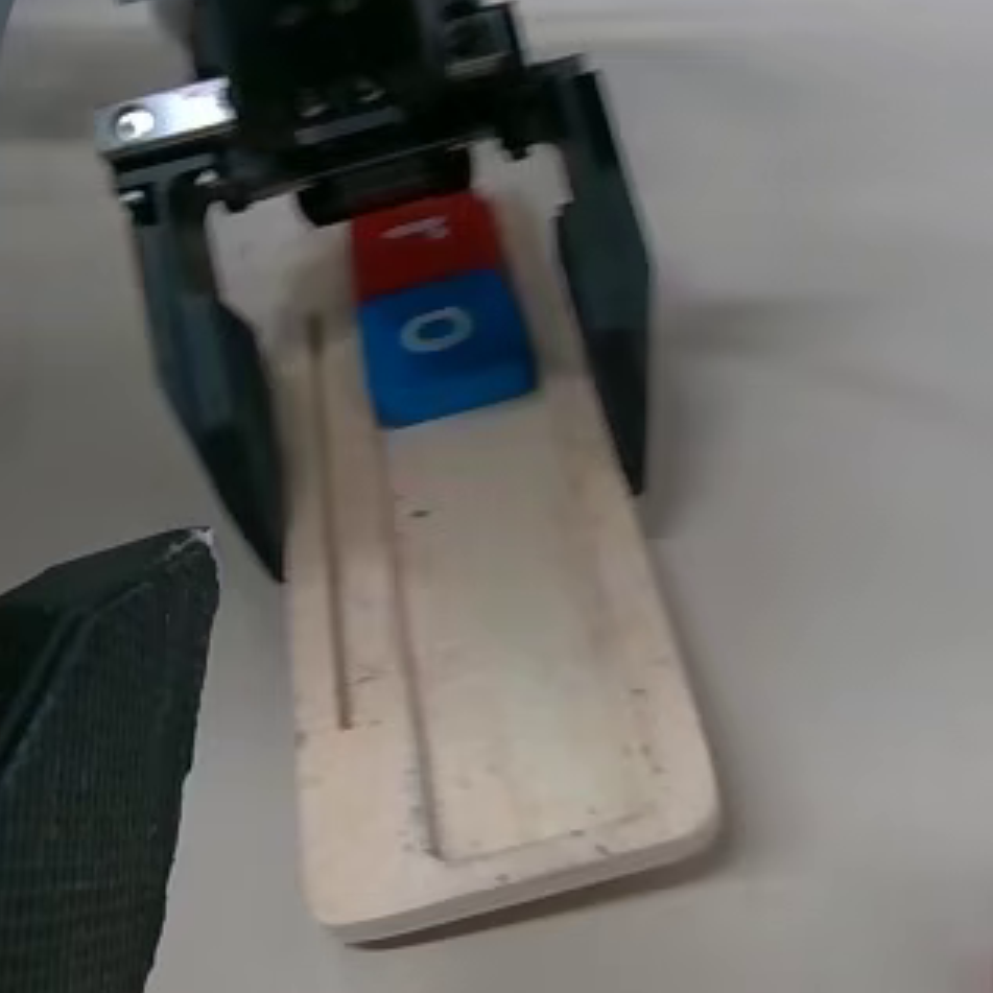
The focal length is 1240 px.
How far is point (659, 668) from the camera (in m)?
0.20
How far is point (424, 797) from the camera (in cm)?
18.6
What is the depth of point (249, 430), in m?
0.22
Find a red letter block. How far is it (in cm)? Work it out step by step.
Position in the image: (405, 252)
Opposite edges: (355, 260), (494, 224)
Apparent size = √((494 − 355)² + (260 − 224)²) = 144 px
Physical size ≈ 3.0 cm
Distance = focal length × physical size / apparent size = 1240 × 3.0 / 144 = 25.8 cm
